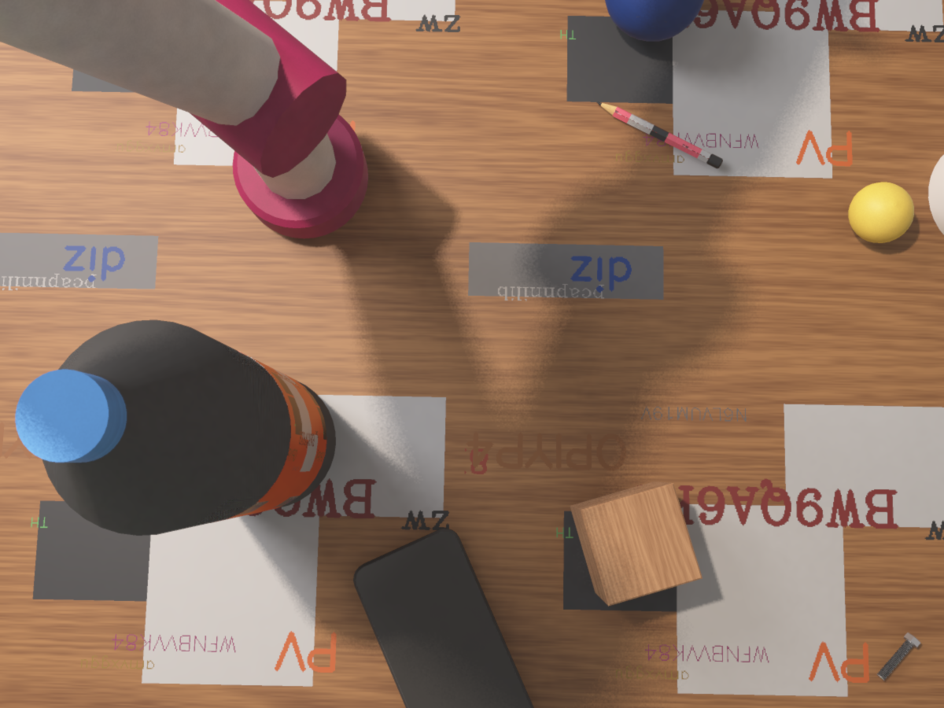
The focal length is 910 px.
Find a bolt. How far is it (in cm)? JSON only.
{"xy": [898, 655], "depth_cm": 58.2}
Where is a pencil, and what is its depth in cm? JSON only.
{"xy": [663, 135], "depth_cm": 62.3}
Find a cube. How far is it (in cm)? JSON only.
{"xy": [636, 542], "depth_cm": 53.9}
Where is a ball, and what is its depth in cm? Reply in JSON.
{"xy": [881, 212], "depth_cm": 58.6}
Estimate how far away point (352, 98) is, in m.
0.632
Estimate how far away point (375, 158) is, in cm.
62.7
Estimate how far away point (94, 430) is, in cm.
29.4
